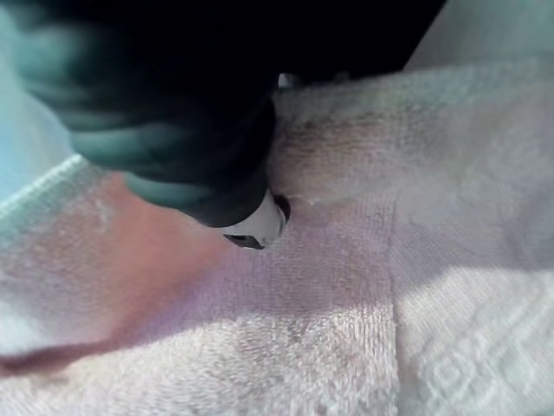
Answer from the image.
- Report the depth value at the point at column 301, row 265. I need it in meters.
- Looks like 0.109 meters.
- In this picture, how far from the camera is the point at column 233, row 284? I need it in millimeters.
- It's 106 millimeters away.
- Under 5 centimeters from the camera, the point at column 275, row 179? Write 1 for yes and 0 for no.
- 0
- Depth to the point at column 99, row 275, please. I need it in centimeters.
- The point at column 99, row 275 sits about 9.9 centimeters away.
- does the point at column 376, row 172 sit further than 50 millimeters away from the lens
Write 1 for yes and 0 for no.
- 1
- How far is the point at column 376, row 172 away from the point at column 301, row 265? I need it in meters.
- I'd say 0.056 meters.
